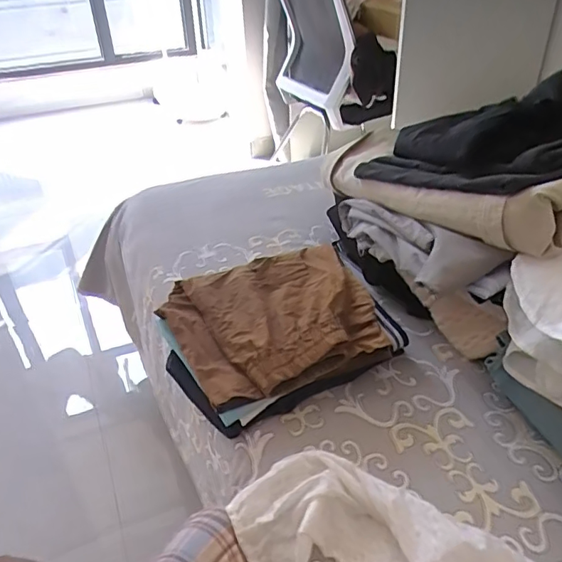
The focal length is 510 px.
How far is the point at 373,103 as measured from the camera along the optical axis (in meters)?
1.980

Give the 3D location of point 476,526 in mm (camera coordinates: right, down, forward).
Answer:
(202, 254, 532)

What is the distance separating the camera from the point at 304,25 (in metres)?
2.652

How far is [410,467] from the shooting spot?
588mm

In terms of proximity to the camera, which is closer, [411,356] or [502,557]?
[502,557]

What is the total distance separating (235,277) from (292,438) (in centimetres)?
27.4

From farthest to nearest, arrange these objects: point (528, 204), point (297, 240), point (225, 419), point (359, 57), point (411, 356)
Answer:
point (359, 57), point (297, 240), point (411, 356), point (225, 419), point (528, 204)

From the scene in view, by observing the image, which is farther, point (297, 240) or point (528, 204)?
point (297, 240)

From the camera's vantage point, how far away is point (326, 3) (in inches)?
98.10

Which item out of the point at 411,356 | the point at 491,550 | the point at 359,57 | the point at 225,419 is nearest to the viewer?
the point at 491,550

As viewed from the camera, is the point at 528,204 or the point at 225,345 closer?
the point at 528,204

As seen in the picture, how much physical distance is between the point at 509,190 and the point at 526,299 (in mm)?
126

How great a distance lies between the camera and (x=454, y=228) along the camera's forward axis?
65.7cm

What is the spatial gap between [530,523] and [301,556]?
24.2cm

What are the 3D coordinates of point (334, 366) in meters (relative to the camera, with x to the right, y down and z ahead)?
(0.068, 0.107, 0.647)

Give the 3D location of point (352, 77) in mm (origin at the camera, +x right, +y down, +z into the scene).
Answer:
(274, -781, 1968)

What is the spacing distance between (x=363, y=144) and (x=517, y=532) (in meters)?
0.668

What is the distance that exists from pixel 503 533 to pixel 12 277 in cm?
206.0

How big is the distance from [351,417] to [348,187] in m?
0.432

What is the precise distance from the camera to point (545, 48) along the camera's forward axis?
2.035 meters

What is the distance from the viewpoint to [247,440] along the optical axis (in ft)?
2.081

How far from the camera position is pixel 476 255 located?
0.624 m

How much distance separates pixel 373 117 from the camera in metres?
1.928
